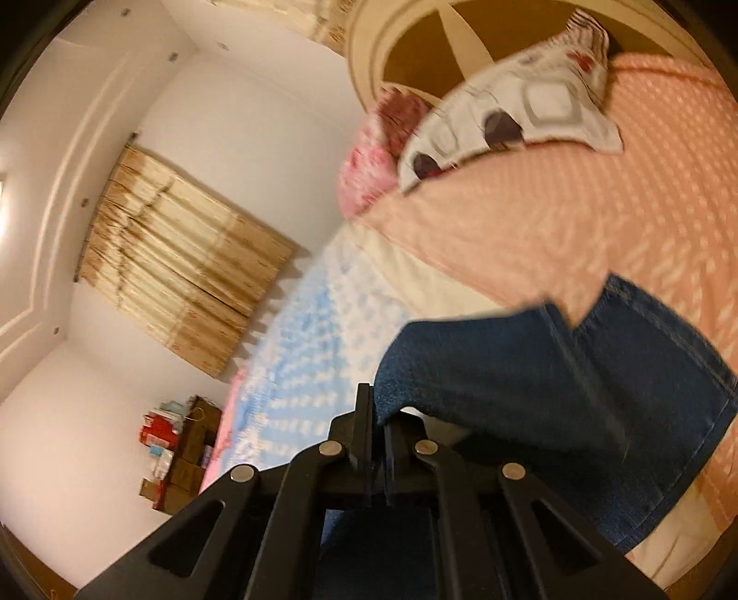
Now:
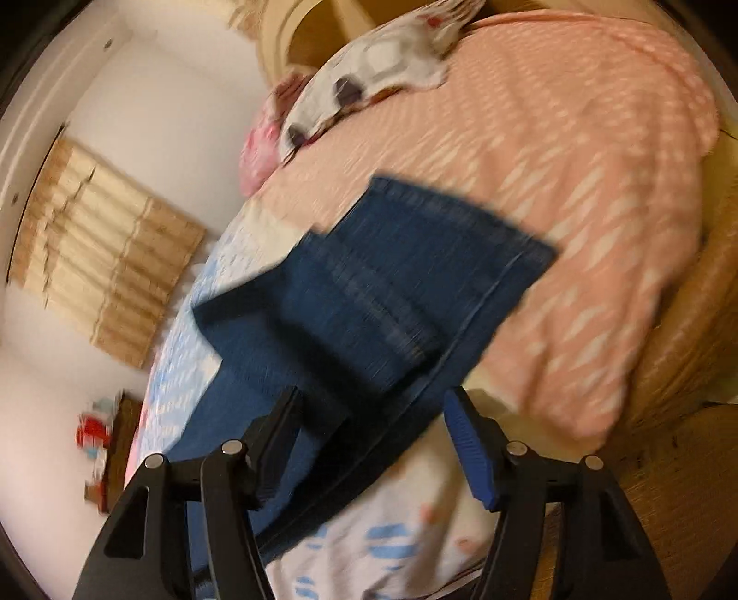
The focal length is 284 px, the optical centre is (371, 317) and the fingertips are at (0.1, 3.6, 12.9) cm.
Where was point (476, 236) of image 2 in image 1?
[707, 373]
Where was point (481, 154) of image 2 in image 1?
[702, 280]
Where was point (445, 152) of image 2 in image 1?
[673, 265]
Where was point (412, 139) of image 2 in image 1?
[632, 233]
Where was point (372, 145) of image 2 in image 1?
[576, 221]
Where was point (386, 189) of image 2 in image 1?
[629, 301]
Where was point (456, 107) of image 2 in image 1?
[661, 200]
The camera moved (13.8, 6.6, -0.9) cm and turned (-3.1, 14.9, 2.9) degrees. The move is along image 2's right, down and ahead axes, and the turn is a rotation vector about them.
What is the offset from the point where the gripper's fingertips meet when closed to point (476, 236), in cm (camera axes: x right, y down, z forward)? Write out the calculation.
Match in image 1: (707, 373)
Lens distortion: too large to triangulate
Depth ≈ 13.9 cm
Right of the camera ≈ 5.6 cm
Down from the camera ≈ -4.3 cm
From the fingertips = (right, down, depth) - fingertips = (5.6, -4.3, 13.9) - (0.1, 3.6, 12.9) = (5.5, -7.9, 1.0) cm
Between the fingers? no
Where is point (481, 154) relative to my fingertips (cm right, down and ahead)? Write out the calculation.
Match in image 1: (702, 280)
Lens distortion: large, but it mostly cancels out here
Without the rotation = (702, 280) rotated by (3.1, -14.9, -2.9) degrees = (566, 262)
Parallax in y = 262 - 154 = 108 px
Pixels from centre = 262 - 317 = -55 px
Depth = (focal length × move down - pixels from centre × move ahead) / parallax = (284 × 6.6 - (-55) × (-0.9)) / 108 = (1874.4 - 49.5) / 108 = 1824.9 / 108 = 16.9 cm
Right of the camera ≈ 7.9 cm
Down from the camera ≈ -11.8 cm
From the fingertips = (right, down, depth) - fingertips = (7.9, -11.8, 16.9) - (0.1, 3.6, 12.9) = (7.8, -15.4, 4.0) cm
Between the fingers? no
